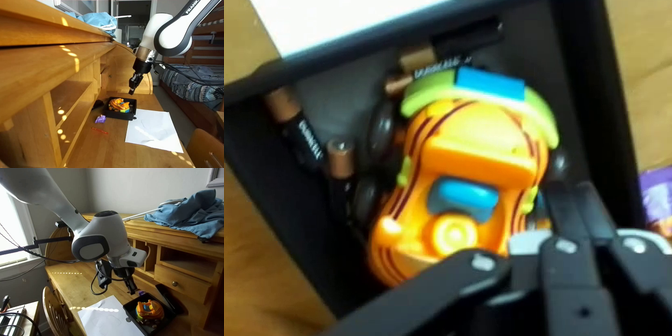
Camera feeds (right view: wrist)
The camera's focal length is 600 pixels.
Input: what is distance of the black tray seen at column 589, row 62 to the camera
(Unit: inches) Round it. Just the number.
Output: 10
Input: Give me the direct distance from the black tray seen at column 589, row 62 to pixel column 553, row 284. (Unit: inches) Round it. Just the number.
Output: 7
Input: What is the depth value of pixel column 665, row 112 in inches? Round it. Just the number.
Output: 13
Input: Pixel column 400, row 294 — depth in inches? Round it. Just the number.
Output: 4
